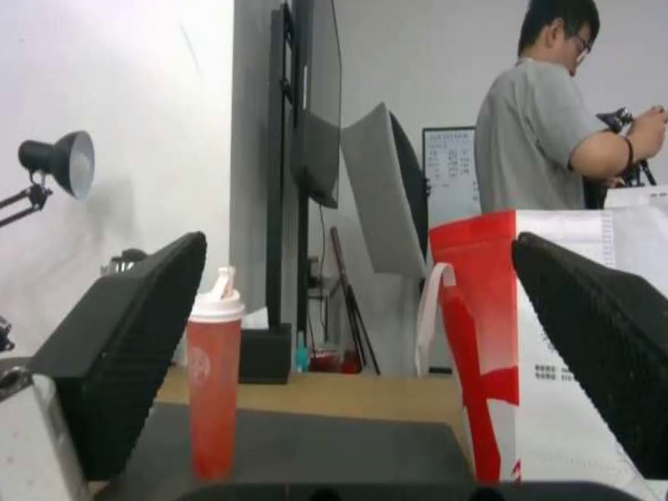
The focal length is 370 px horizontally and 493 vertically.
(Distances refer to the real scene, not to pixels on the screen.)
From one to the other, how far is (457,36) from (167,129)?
2663mm

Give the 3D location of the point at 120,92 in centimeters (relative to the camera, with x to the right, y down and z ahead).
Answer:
(-60.5, -33.6, 101.4)

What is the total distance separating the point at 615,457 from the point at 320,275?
1.936 metres

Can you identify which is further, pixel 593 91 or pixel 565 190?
pixel 593 91

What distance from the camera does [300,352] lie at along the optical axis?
1.269 meters

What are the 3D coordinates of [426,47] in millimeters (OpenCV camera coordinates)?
(761, -1254, 2989)

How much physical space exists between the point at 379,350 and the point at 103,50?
278.1 cm

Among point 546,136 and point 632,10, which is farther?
point 632,10

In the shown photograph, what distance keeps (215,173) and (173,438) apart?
21.72 inches

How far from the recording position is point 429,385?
902 millimetres

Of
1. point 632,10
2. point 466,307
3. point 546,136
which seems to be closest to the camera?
point 466,307

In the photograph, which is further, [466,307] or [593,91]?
[593,91]

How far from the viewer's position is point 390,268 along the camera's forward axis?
2195 mm

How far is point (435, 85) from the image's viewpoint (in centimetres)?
297.4

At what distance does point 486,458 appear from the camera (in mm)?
434

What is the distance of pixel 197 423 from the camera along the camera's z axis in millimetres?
506

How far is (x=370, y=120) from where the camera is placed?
1874 millimetres

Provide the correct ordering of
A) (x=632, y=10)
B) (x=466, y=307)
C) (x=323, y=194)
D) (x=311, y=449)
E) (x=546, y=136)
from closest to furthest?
(x=466, y=307), (x=311, y=449), (x=546, y=136), (x=323, y=194), (x=632, y=10)

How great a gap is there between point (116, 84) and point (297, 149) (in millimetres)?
555

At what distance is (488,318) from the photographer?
1.409 feet

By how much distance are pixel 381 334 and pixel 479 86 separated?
177.2 centimetres

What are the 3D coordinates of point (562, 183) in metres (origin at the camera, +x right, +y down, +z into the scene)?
(0.701, -0.154, 1.125)

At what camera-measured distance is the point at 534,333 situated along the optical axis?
0.389 m
